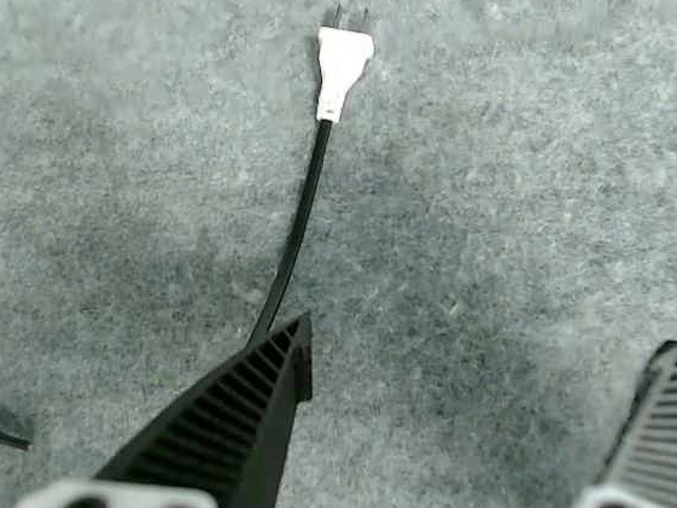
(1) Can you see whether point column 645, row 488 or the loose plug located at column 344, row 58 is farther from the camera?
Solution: the loose plug located at column 344, row 58
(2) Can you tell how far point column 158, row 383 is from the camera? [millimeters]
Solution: 221 mm
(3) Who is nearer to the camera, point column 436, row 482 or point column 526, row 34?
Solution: point column 436, row 482
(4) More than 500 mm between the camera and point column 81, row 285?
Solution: no
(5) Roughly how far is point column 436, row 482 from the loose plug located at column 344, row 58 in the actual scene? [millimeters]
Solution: 175 mm
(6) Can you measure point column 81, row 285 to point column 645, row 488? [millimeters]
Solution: 221 mm
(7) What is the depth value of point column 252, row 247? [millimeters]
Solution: 228 mm
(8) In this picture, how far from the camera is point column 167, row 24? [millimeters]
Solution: 260 mm
